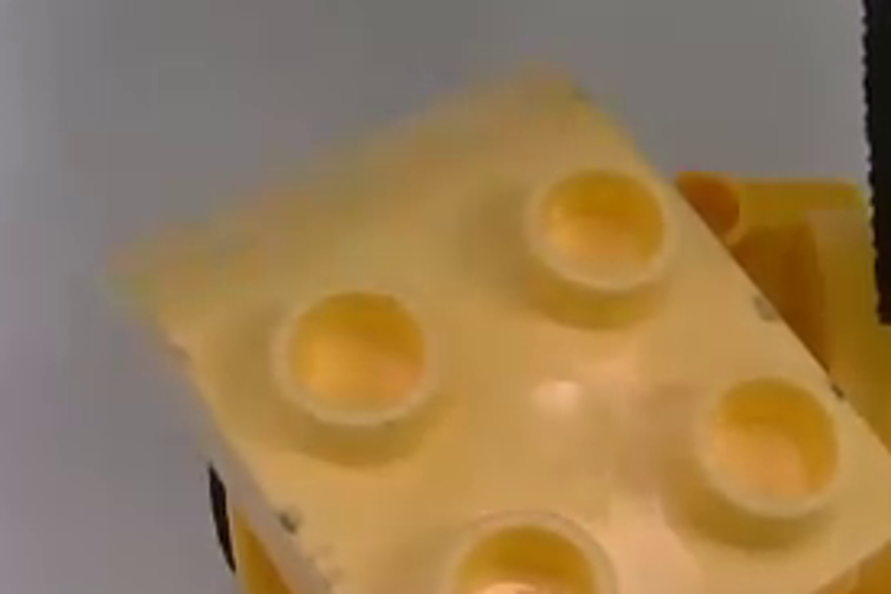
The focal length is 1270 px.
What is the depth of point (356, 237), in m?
0.08
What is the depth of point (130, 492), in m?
0.12
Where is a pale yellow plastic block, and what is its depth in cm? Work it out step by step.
Position in the image: (540, 460)
Opposite edges: (279, 563), (731, 258)
Apparent size = √((731 - 279)² + (563 - 258)²) = 545 px
True size ≈ 3.3 cm
Depth = focal length × true size / apparent size = 1270 × 3.3 / 545 = 7.7 cm
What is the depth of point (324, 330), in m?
0.07
